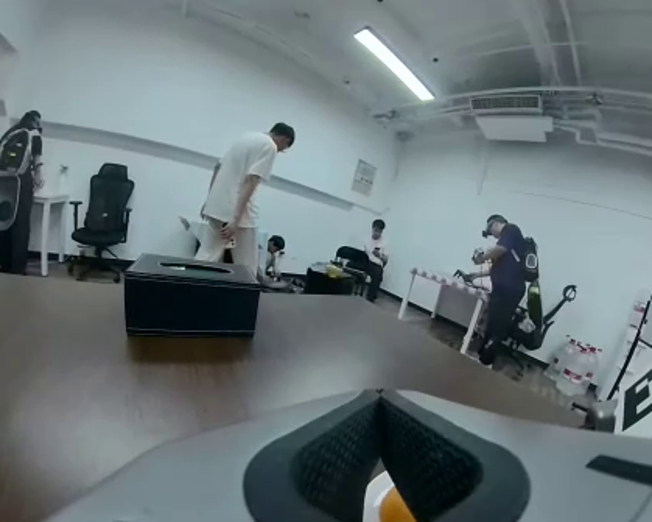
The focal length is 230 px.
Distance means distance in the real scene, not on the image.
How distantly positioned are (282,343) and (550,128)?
368.2cm

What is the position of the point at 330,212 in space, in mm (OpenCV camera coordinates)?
(71, -867, 4219)

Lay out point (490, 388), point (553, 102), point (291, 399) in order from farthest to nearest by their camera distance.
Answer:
point (553, 102) > point (490, 388) > point (291, 399)

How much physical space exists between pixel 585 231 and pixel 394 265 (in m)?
3.242

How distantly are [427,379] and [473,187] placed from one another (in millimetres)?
3883

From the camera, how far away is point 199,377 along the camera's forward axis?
0.306 m

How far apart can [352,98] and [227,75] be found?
6.766 feet

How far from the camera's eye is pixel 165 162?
108.95 inches

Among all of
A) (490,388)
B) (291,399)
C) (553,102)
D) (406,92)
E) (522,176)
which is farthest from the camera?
(406,92)

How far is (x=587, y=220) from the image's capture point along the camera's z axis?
1912 mm

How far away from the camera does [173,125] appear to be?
263.4 centimetres

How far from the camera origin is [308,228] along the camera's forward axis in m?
4.090

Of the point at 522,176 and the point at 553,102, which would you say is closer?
the point at 553,102

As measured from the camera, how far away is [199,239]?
7.742ft

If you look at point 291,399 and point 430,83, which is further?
point 430,83

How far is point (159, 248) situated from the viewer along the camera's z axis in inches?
118.05

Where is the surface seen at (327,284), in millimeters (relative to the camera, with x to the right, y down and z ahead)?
(14, 258, 2613)

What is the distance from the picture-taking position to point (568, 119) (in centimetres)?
168.7

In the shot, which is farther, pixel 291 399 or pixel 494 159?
pixel 494 159

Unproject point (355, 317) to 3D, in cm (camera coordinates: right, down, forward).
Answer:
(8.4, 16.4, 67.4)

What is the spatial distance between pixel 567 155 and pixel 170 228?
5609 mm

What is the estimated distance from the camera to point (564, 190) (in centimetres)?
216.8

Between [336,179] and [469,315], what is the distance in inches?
124.67
